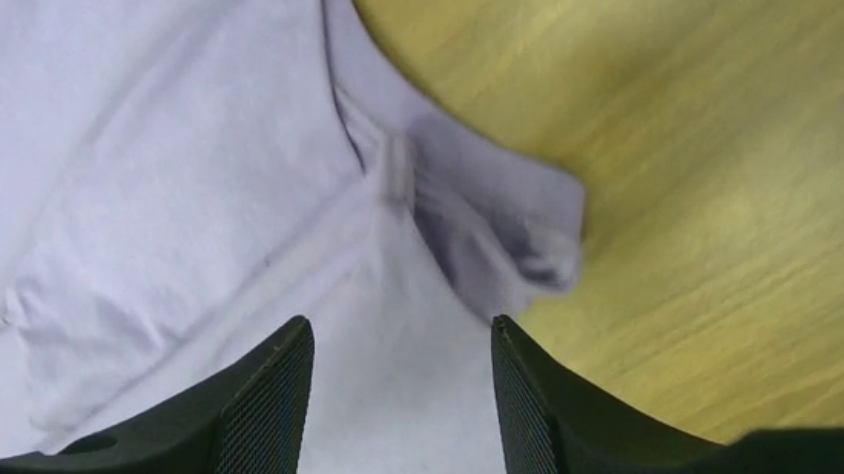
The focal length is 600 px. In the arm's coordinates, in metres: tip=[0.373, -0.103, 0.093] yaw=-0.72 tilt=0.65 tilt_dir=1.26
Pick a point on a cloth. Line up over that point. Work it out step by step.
Cloth: pixel (181, 158)
Spot straight below the gripper: (452, 265)
Offset right in the picture ≈ -0.116 m
Offset up in the picture ≈ 0.030 m
Picture right, in the arm's axes = (cos(yaw), sin(yaw)) = (cos(-0.72), sin(-0.72)) = (0.752, -0.659)
Picture up, in the arm's axes = (-sin(yaw), cos(yaw)) = (0.659, 0.752)
Move = offset right · picture right + offset up · picture up = -0.116 · (0.752, -0.659) + 0.030 · (0.659, 0.752) = (-0.067, 0.099) m
New position = tip + move = (0.373, -0.103) + (-0.067, 0.099) = (0.306, -0.004) m
Distance to move = √((-0.067)² + 0.099²) = 0.120 m
Lined up before the move (within 0.02 m)? 0.120 ≥ 0.02, so no
